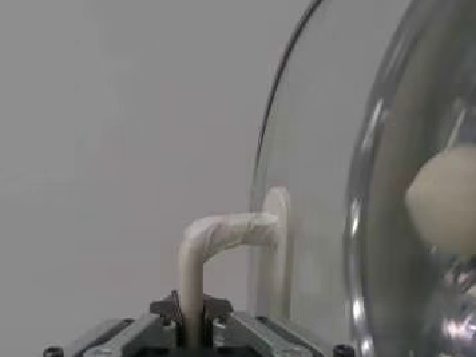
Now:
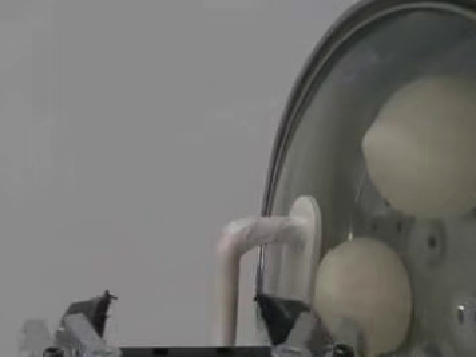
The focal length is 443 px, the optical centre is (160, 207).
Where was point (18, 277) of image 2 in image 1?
[94, 198]
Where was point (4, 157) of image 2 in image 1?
[93, 84]
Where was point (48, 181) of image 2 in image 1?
[131, 111]
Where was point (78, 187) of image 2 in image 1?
[158, 121]
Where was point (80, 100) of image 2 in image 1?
[168, 39]
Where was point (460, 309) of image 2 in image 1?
out of view
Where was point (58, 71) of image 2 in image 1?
[150, 9]
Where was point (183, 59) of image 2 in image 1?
[272, 9]
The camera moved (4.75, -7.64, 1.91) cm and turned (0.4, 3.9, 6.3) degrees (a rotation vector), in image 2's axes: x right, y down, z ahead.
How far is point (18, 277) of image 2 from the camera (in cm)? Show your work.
In image 1: (94, 198)
Lens distortion: small
With the camera's turn undone = (94, 198) rotated by (-0.4, -3.9, -6.3) degrees = (62, 210)
Disparity in y = 210 - 277 = -67 px
Pixels from centre = 210 - 207 = 3 px
Depth = (focal length * move down - pixels from centre * move ahead) / disparity = (443 * (-7.64) - 3 * 1.91) / (-67) = (-3384.52 - 5.73) / (-67) = -3390.25 / (-67) = 50.6 cm
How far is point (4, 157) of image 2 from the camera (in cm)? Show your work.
In image 1: (93, 84)
Lens distortion: small
With the camera's turn undone = (93, 84) rotated by (-0.4, -3.9, -6.3) degrees = (49, 96)
Disparity in y = 96 - 157 = -61 px
Pixels from centre = 96 - 207 = -111 px
Depth = (focal length * move down - pixels from centre * move ahead) / disparity = (443 * (-7.64) - (-111) * 1.91) / (-61) = (-3384.52 - (-212.01)) / (-61) = -3172.51 / (-61) = 52.0 cm
